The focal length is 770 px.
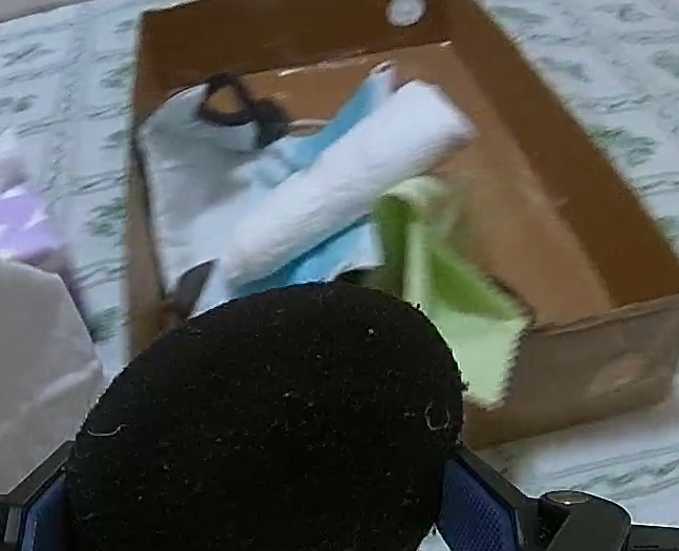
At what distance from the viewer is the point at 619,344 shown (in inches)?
10.97

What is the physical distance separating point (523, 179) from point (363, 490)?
1.070 feet

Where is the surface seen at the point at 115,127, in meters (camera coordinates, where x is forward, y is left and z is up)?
(0.507, 0.149, 0.100)

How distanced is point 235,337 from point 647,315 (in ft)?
0.640

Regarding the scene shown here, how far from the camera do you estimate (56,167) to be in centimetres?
47.8

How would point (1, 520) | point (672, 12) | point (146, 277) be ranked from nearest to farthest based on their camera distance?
point (1, 520), point (146, 277), point (672, 12)

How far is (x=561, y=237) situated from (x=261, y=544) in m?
0.302

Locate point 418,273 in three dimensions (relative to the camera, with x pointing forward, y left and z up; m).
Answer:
(0.273, -0.028, 0.001)

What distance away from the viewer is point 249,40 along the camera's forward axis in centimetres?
51.8

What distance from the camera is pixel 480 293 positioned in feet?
0.888

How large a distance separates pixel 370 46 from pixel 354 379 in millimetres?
446

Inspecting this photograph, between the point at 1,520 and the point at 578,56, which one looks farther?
the point at 578,56

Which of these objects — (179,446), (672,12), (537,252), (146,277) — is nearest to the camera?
(179,446)

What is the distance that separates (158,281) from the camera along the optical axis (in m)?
0.350

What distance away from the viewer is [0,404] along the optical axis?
0.596ft

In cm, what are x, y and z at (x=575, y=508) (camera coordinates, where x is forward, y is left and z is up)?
(9.2, -3.0, -2.9)

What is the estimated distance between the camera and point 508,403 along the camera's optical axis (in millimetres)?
289

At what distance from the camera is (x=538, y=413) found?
0.975ft

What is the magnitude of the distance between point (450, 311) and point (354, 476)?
0.477ft

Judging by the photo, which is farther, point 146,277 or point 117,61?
point 117,61

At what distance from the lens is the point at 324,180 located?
0.325 metres

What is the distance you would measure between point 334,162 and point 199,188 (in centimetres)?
10.6

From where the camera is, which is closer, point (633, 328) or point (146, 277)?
point (633, 328)
